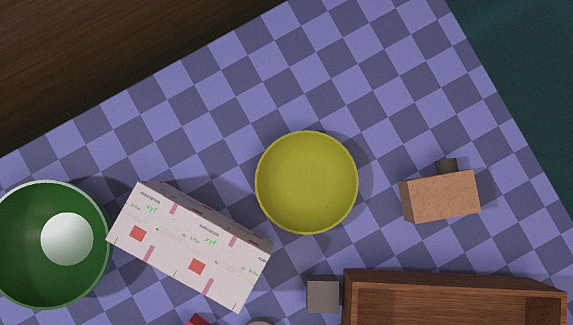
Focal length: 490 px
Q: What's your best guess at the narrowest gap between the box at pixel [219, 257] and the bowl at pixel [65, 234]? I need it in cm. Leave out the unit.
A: 1.3
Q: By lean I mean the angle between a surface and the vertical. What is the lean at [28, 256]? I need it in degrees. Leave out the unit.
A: 52
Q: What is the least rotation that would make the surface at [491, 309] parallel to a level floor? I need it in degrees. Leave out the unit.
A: 0
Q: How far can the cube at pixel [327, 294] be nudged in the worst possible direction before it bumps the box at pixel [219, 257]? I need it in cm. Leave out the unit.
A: 5.8
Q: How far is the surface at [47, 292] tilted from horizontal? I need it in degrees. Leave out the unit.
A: 56
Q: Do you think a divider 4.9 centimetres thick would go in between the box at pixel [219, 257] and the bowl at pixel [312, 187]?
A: no
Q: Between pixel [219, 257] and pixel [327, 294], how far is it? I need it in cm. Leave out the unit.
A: 15.4
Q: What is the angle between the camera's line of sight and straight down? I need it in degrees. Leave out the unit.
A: 2
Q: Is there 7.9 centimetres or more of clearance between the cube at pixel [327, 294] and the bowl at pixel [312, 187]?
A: no
